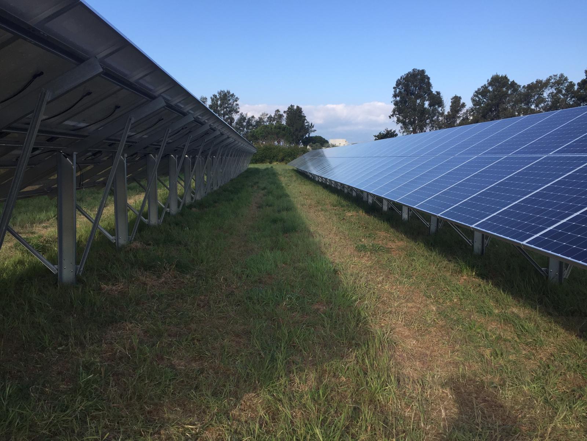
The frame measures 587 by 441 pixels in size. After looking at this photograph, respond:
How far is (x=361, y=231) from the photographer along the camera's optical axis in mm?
9164

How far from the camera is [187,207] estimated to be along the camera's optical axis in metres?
12.2

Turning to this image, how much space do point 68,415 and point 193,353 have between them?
112 cm

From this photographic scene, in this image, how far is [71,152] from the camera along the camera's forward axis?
5145 millimetres

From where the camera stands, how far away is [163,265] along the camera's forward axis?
602cm

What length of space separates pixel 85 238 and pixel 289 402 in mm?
6296

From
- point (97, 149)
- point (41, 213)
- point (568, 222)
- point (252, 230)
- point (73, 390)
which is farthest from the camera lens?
point (41, 213)

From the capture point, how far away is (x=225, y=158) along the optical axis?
20891 millimetres

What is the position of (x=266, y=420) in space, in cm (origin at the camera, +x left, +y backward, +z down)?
(19, -289, 144)

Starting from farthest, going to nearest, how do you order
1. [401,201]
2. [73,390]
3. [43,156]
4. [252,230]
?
[252,230]
[401,201]
[43,156]
[73,390]

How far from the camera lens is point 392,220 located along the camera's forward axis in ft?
33.0

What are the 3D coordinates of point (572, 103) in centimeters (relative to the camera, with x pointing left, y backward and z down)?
(-2853, -4125, -1193)

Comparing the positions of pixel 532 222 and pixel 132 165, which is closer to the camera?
pixel 532 222

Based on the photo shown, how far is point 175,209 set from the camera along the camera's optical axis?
10789mm

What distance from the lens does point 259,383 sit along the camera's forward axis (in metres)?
3.30

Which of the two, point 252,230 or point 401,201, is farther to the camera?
point 252,230

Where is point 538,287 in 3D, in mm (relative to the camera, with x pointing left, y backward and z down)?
(-3039, -4992, 834)

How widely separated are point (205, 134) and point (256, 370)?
9167mm

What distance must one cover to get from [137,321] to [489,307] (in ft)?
13.0

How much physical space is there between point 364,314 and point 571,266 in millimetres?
2594

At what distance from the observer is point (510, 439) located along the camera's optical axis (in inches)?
106

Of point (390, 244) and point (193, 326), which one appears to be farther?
point (390, 244)

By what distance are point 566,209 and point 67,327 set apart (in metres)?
5.31
